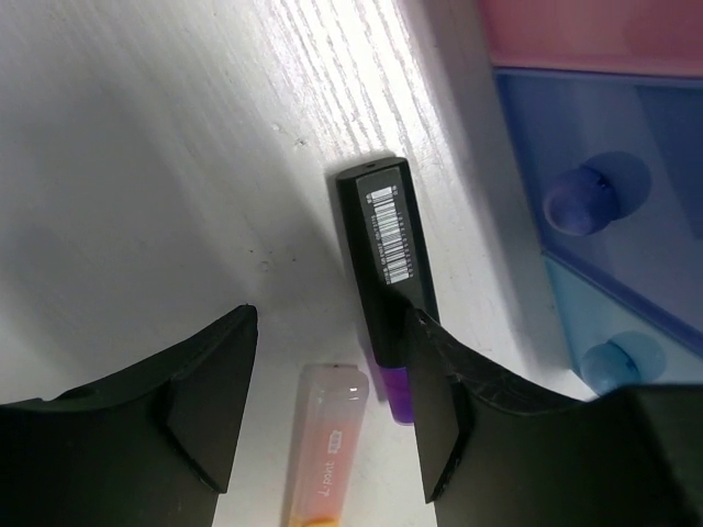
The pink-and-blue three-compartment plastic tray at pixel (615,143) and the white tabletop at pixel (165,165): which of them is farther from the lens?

The white tabletop

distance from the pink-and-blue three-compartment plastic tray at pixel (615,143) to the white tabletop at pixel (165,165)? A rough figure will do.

12 centimetres

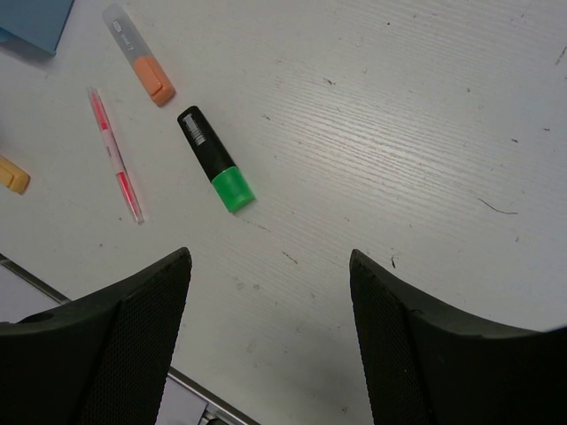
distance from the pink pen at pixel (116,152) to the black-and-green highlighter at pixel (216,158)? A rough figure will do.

12 centimetres

